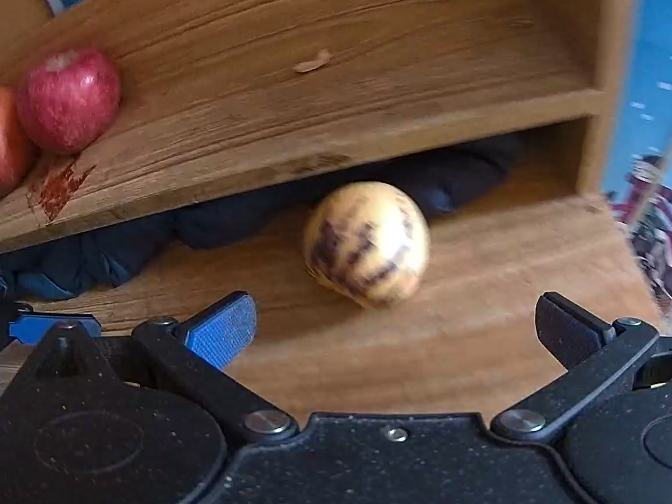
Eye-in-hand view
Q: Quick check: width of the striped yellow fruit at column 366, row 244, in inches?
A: 2.0 inches wide.
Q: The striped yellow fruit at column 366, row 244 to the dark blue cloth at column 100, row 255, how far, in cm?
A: Roughly 17.3 centimeters in a straight line.
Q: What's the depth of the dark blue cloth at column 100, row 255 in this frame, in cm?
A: That's 21.5 centimeters.
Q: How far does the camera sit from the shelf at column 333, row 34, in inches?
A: Approximately 8.6 inches.
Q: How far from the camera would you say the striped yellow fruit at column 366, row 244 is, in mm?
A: It's about 163 millimeters away.
